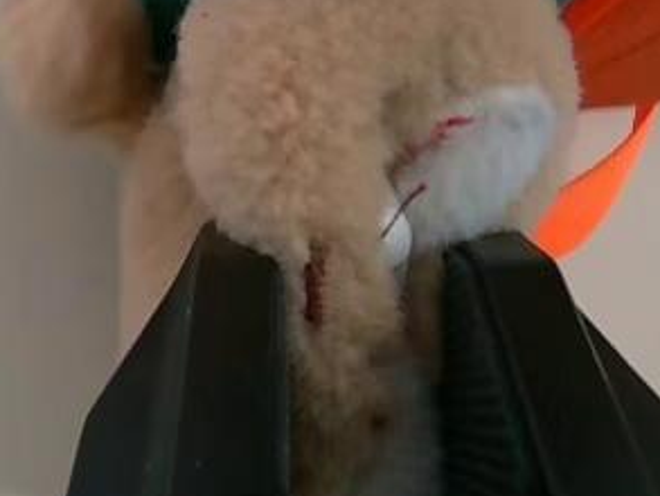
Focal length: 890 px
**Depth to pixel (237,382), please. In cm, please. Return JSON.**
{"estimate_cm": 6.7}

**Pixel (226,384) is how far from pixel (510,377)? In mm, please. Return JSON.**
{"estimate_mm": 21}

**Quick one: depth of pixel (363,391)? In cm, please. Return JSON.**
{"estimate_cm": 7.9}

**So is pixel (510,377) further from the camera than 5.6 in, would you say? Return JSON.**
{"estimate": false}

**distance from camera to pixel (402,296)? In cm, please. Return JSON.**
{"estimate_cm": 8.1}

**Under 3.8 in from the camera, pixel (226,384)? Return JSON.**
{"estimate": true}

